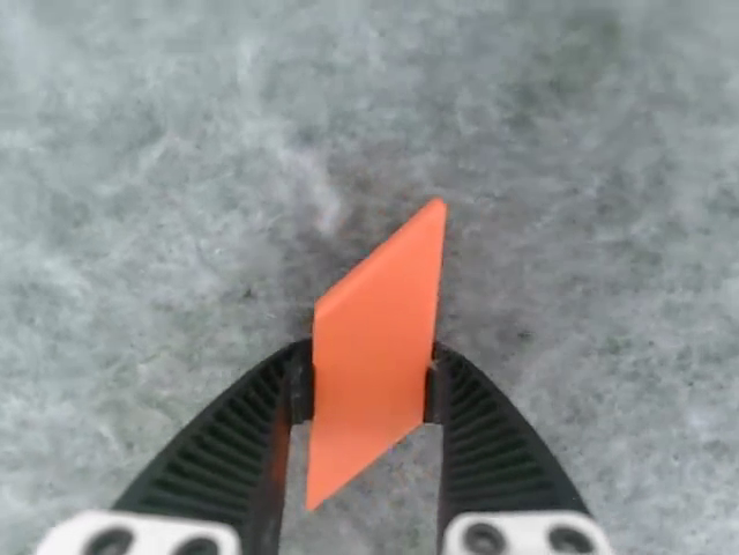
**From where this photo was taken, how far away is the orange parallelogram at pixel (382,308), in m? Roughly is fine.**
0.11 m

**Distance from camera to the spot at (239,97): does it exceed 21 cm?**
No

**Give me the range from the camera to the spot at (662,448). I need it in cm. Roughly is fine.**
14 cm

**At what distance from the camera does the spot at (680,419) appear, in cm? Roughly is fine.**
13 cm

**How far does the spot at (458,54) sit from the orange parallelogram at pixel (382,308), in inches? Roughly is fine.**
2 in

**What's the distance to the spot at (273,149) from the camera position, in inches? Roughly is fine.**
4 in

